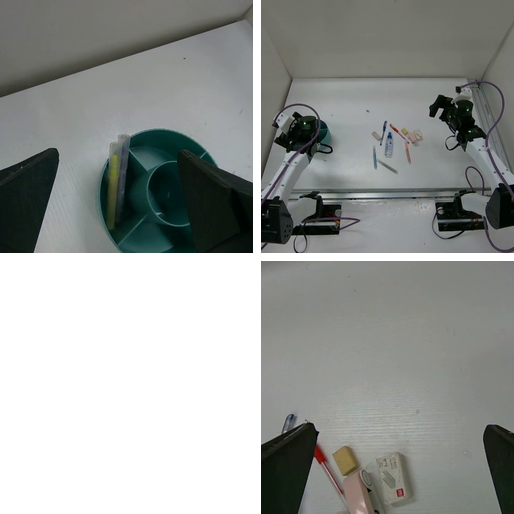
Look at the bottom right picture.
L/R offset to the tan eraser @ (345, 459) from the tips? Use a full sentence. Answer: The left/right displacement of the tan eraser @ (345, 459) relative to the tool tip is 3in to the left.
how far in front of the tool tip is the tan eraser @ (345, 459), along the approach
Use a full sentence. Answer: The fingertips would draw even with the tan eraser @ (345, 459) after a forward move of 4in.
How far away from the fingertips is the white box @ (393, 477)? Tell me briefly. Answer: Distance from the fingertips to the white box @ (393, 477): 8in.
